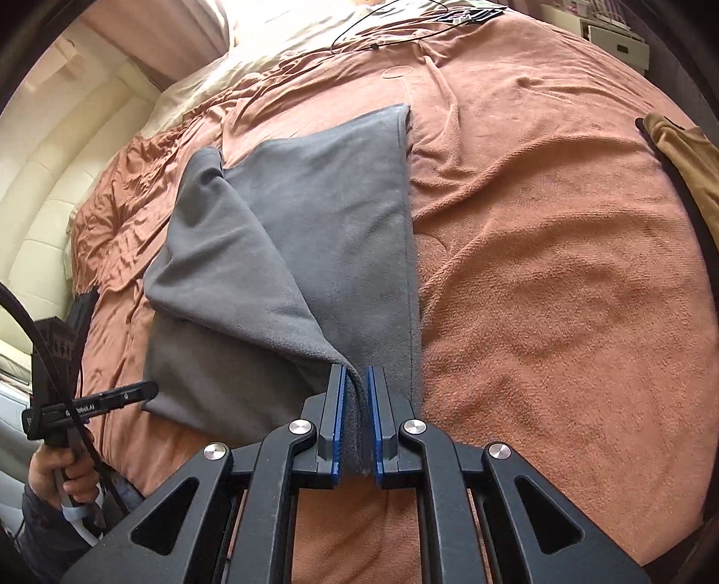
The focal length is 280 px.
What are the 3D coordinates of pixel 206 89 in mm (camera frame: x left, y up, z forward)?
(600, 809, 821)

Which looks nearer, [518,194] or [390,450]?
[390,450]

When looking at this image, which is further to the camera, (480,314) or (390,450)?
(480,314)

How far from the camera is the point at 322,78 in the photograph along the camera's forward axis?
470 millimetres

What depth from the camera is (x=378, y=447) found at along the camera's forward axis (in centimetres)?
7.8

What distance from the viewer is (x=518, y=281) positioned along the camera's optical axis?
185mm

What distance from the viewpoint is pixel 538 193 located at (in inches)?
8.33

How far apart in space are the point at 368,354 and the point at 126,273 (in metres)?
0.599

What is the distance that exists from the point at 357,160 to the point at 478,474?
289 millimetres

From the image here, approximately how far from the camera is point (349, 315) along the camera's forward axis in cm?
20.8

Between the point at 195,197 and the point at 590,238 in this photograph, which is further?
the point at 195,197

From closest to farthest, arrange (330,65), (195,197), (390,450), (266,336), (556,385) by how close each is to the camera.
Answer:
(390,450), (556,385), (266,336), (195,197), (330,65)

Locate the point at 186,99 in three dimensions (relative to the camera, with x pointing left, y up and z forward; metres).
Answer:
(0.760, 0.863, 0.903)

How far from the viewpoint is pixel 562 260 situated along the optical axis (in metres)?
0.180

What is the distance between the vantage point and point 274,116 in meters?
0.493

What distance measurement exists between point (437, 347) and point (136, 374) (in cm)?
41.8

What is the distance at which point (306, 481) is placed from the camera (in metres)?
0.069

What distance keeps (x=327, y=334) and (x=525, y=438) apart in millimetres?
152

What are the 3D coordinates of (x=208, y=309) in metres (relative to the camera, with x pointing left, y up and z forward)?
(0.127, -0.014, 0.223)

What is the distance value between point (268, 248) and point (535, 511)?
249 mm

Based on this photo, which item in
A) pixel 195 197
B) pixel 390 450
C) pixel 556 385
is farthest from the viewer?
pixel 195 197

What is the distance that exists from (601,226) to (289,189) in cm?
31.3

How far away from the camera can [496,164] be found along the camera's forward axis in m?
0.229
